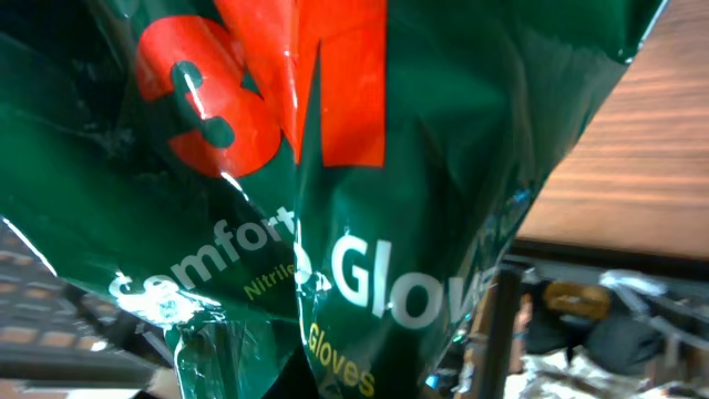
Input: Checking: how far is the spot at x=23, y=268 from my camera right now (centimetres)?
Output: 36.2
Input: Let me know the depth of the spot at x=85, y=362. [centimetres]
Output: 39.9
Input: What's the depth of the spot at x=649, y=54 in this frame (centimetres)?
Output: 12.3
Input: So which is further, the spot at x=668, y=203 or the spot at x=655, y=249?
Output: spot at x=655, y=249
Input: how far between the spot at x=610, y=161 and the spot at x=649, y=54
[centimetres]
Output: 7.7
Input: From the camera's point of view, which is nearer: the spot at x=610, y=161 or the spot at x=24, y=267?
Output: spot at x=610, y=161
